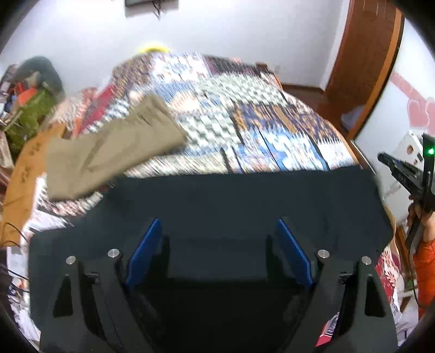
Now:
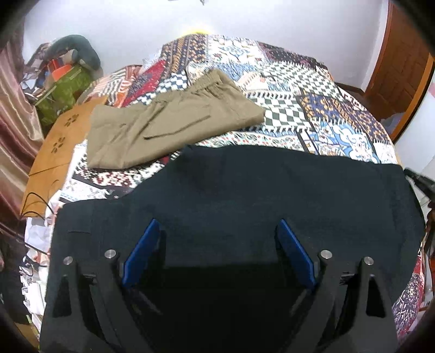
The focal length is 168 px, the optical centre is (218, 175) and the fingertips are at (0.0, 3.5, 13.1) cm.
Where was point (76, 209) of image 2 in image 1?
[43, 237]
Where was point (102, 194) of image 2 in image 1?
[62, 224]
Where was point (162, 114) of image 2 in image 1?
[104, 144]
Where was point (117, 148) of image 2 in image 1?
[69, 180]
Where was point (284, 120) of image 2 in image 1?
[210, 138]
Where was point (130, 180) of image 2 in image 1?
[81, 210]
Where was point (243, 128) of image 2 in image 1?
[166, 152]
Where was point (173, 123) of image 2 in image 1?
[110, 153]
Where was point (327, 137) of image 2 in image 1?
[257, 149]
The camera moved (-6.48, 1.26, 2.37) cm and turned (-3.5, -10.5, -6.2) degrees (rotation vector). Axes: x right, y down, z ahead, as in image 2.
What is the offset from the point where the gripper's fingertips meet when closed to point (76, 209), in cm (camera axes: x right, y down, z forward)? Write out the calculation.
Match in image 1: (43, 237)
Lens distortion: too large to triangulate
Depth ≈ 16.5 cm
Right of the camera ≈ -19.5 cm
Down from the camera ≈ 4.7 cm
Offset = (right, down, depth) - fingertips = (-19.5, 4.7, 16.5) - (0.0, 3.5, 13.1) = (-19.5, 1.2, 3.4) cm
Between the fingers? no
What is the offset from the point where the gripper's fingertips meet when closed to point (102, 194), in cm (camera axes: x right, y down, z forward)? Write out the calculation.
Match in image 1: (62, 224)
Lens distortion: too large to triangulate
Depth ≈ 22.1 cm
Right of the camera ≈ -18.7 cm
Down from the camera ≈ 3.1 cm
Offset = (right, down, depth) - fingertips = (-18.7, 3.1, 22.1) - (0.0, 3.5, 13.1) = (-18.7, -0.4, 9.0) cm
Between the fingers? no
